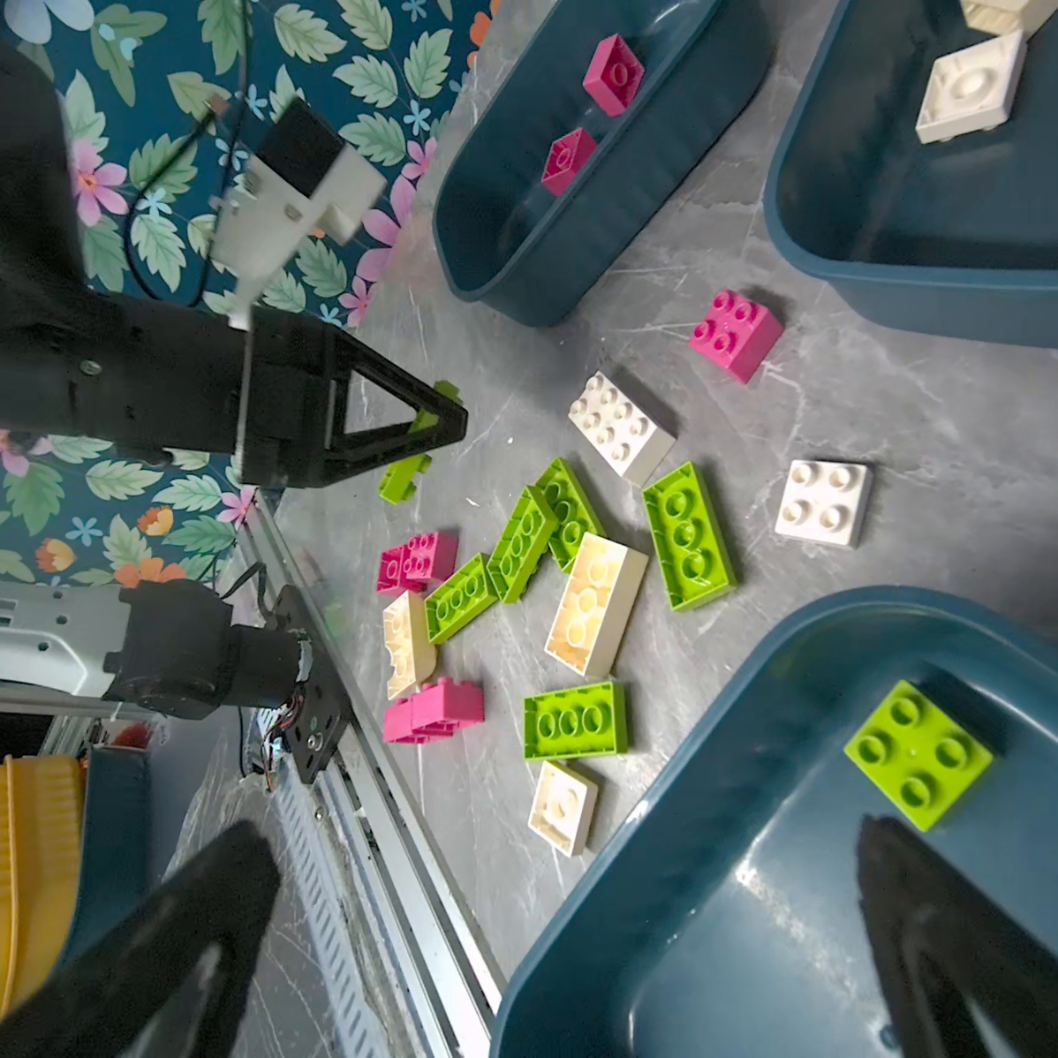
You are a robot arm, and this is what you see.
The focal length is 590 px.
Going to the pink brick at (x=740, y=331) after the square green brick at (x=910, y=746), would the gripper head left or right? Return JSON. -> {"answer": "left"}
To look directly at the pink brick at (x=740, y=331), should a person sharing the camera's viewpoint turn right or left? Return JSON. -> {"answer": "right"}
Suppose the lens faces south horizontally: is the square green brick at (x=910, y=746) more to the west or east of the image centre? Return JSON. -> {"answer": "west"}
